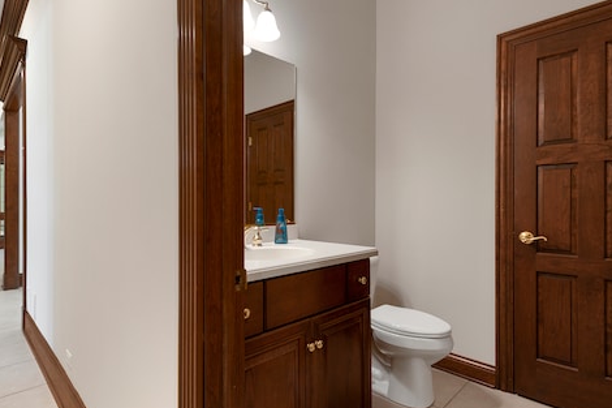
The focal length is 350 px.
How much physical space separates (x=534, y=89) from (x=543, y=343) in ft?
4.67

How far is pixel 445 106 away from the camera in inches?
94.1

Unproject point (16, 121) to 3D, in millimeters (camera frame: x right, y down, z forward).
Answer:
(-3527, -995, 4041)

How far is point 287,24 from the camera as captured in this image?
212 cm

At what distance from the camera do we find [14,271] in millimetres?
4025

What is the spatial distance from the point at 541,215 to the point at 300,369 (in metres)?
1.64

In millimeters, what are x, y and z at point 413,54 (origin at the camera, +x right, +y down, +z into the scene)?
(757, -1067, 2542)

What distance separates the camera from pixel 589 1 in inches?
74.3

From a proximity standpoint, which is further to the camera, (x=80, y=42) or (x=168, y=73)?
(x=80, y=42)

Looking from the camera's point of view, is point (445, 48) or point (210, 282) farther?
point (445, 48)

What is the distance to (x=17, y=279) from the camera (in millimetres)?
4060

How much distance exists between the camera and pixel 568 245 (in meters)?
1.96

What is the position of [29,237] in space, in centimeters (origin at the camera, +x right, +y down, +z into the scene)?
(-219, 27, 263)

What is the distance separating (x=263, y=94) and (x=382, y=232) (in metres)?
1.37

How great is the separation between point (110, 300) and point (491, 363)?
218 cm

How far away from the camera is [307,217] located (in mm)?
2254

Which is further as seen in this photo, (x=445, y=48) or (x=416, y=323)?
(x=445, y=48)

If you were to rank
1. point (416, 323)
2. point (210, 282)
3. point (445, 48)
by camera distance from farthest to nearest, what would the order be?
point (445, 48) → point (416, 323) → point (210, 282)

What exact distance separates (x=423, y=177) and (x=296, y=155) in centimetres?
94

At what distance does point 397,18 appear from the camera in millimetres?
2630

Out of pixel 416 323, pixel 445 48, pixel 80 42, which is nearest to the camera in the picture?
pixel 80 42

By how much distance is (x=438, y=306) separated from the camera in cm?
243

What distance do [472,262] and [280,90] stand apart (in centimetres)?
162
